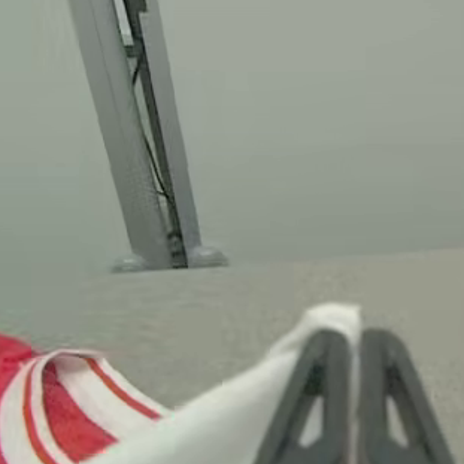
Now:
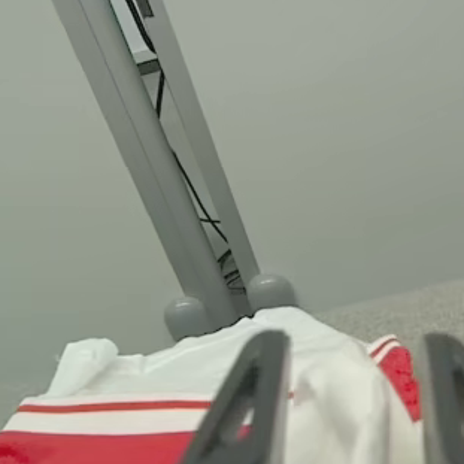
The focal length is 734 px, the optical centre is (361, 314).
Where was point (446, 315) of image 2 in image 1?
[343, 272]
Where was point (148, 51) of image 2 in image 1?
[133, 38]
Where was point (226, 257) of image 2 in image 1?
[173, 226]
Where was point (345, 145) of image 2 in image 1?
[292, 146]
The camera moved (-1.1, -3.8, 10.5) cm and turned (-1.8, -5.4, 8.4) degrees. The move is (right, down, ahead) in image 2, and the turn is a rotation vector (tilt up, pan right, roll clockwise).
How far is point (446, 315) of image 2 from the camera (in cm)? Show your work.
Same point in image 1: (343, 272)
Lens distortion: small
Corrected for the turn = (343, 272) rotated by (1.8, 5.4, -8.4) degrees = (404, 247)
Shift in y = 247 - 315 = -68 px
Pixels from centre = 247 - 314 = -67 px
Depth = (focal length · move down - pixels from centre · move ahead) / shift = (734 · (-3.8) - (-67) · 10.5) / (-68) = (-2789.2 - (-703.5)) / (-68) = -2085.7 / (-68) = 30.7 cm
